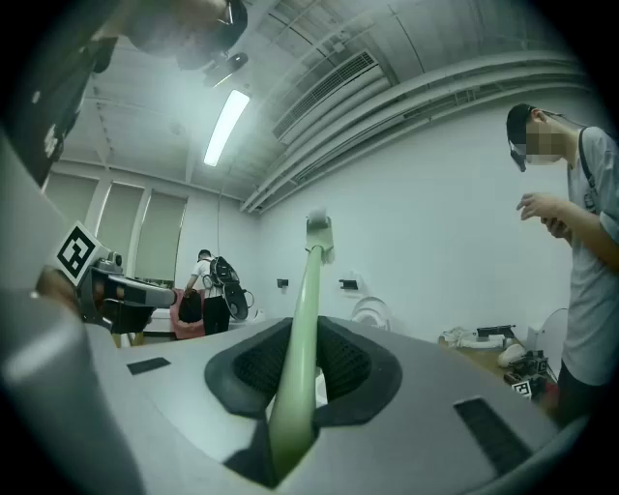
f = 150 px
Q1. How far does the camera sit from the spot at 224,237? Answer in a sentence.
A1. The spot at 224,237 sits about 2.56 meters away.

Q2. How far does the camera sit from the spot at 325,173? Answer in a sentence.
A2. The spot at 325,173 sits about 1.76 meters away.

Q3. How far does the camera sit from the spot at 195,147? Answer in a sentence.
A3. The spot at 195,147 sits about 1.43 meters away.

Q4. How far does the camera sit from the spot at 391,215? Answer in a sentence.
A4. The spot at 391,215 sits about 1.20 meters away.

Q5. How far does the camera sit from the spot at 378,315? Answer in a sentence.
A5. The spot at 378,315 sits about 0.96 meters away.

Q6. How far does the camera sit from the spot at 231,216? Answer in a sentence.
A6. The spot at 231,216 sits about 2.73 meters away.

